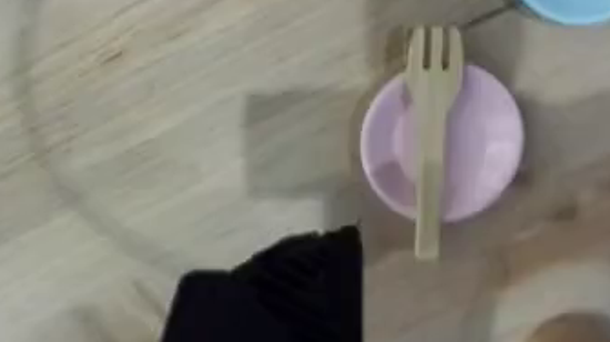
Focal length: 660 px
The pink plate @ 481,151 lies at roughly 32.1 cm from the camera.
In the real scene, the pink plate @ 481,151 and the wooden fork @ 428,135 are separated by 3.2 cm, point to point.
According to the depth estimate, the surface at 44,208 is 33.1 cm from the camera.
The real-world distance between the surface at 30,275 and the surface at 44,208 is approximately 3.6 cm.
